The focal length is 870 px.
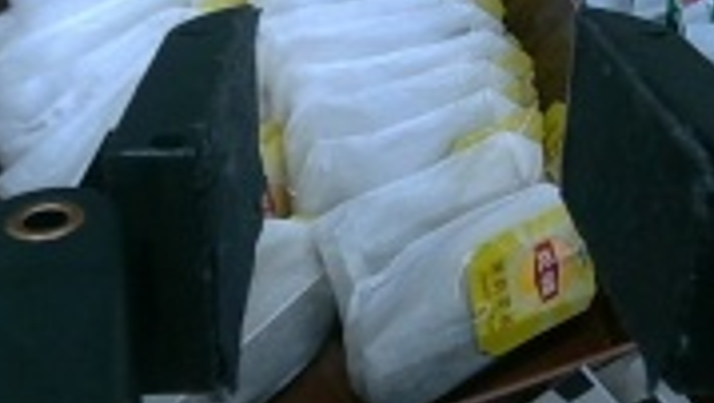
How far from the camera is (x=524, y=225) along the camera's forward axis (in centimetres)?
18.4

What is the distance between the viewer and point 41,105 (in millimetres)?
174

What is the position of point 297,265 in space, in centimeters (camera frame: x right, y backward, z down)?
(-1.2, -17.8, 1.2)

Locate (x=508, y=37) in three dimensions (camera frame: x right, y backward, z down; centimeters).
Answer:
(3.6, -20.2, -3.9)

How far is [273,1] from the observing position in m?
0.188

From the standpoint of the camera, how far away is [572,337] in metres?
0.193

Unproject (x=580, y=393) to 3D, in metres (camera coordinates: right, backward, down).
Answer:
(0.039, -0.157, 0.033)

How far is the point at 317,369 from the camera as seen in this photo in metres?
0.193

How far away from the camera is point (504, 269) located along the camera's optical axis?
182 mm

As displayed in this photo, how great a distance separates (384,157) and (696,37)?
0.067 metres

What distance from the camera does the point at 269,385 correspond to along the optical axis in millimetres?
185

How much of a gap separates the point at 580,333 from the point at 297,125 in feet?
0.252

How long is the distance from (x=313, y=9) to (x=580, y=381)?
9.4 cm

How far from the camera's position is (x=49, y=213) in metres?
0.078

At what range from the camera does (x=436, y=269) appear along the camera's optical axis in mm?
179
